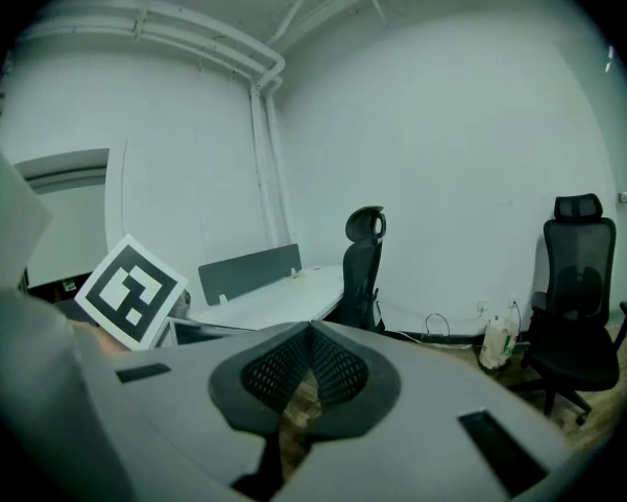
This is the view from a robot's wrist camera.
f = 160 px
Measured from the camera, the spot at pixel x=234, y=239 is 41.0 inches away.
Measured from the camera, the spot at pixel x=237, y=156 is 42.1 inches away.
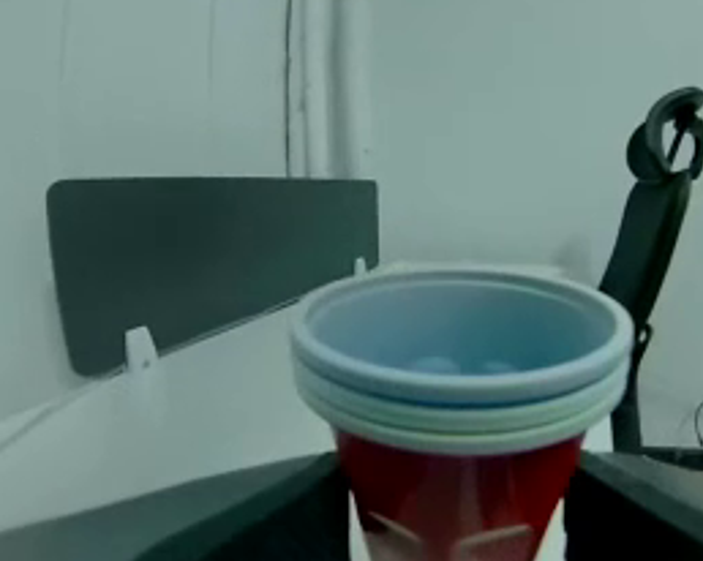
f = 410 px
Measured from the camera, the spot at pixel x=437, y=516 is 2.7 inches away.
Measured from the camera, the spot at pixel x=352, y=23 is 41.1 inches away.
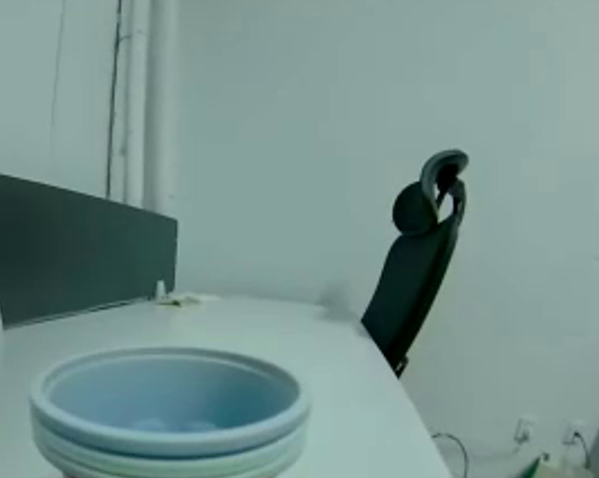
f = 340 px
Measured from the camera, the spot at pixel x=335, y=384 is 14.8 inches away.
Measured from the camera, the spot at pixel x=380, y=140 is 49.4 inches away.
